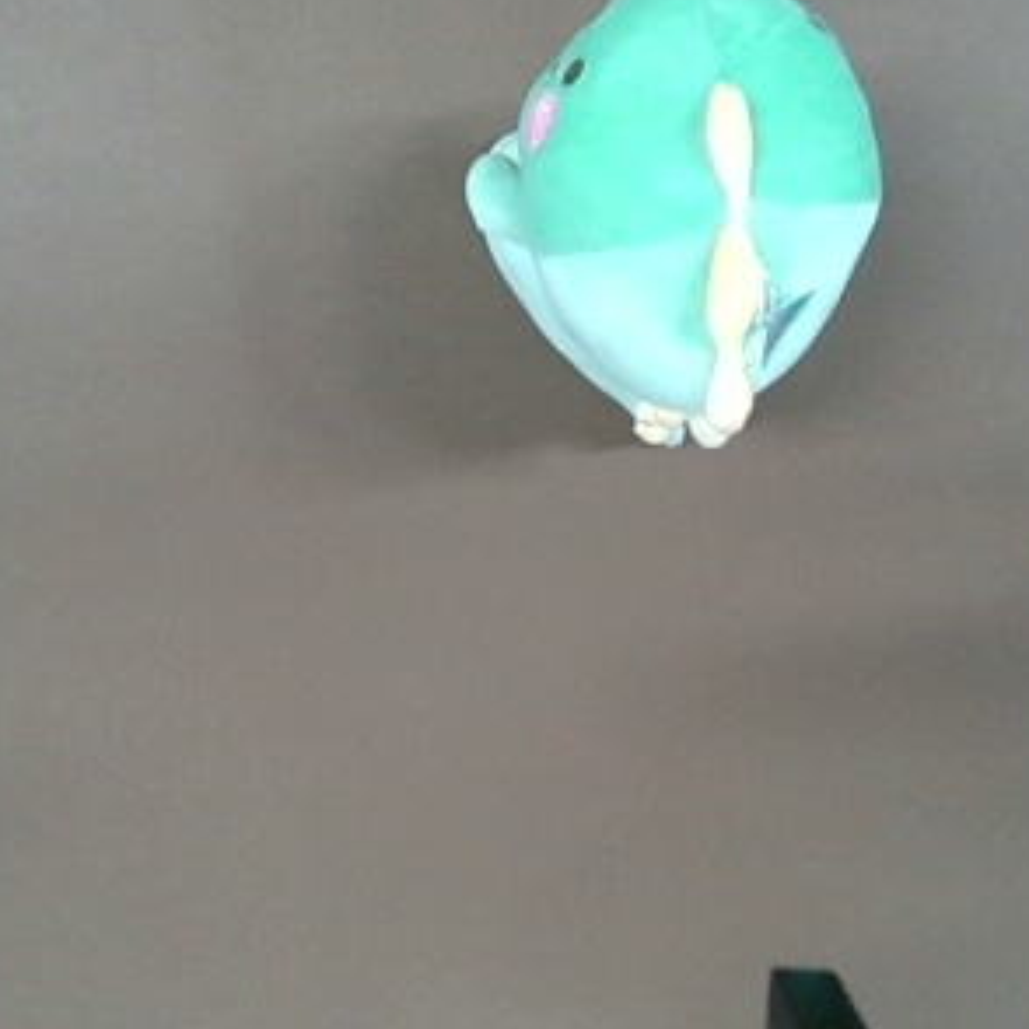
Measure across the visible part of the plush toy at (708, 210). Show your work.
Actual size ~ 10.6 cm
Edge pixels: (548, 73), (830, 314)
Apparent size = sqrt((830 - 548)**2 + (314 - 73)**2) = 371 px
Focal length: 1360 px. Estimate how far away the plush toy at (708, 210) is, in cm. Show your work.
Depth = focal length * actual size / apparent size = 1360 * 10.6 / 371 = 38.9 cm
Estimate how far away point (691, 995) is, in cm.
60.9
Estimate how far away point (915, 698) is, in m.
0.58
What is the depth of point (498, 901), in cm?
60.0
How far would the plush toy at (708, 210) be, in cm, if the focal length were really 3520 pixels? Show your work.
Depth = focal length * actual size / apparent size = 3520 * 10.6 / 371 = 100.6 cm
